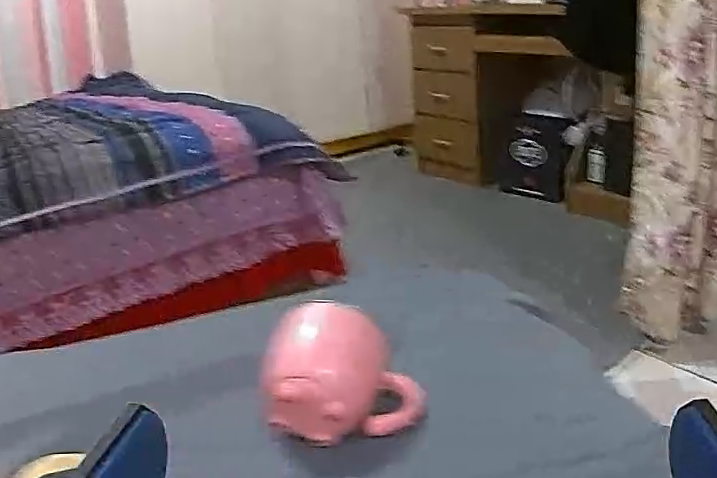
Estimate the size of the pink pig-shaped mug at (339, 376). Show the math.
Real size: about 8.9 cm
Edge pixels: (327, 301), (350, 436)
Size in the image = sqrt((350 - 327)^2 + (436 - 301)^2) = 137 px
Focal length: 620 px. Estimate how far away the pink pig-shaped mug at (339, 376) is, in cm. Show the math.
Depth = focal length * real size / size in the image = 620 * 8.9 / 137 = 40.3 cm
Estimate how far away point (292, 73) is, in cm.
285.0
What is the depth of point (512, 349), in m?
0.474
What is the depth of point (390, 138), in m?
3.277
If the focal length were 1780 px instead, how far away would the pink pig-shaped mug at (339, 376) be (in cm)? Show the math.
Depth = focal length * real size / size in the image = 1780 * 8.9 / 137 = 115.6 cm
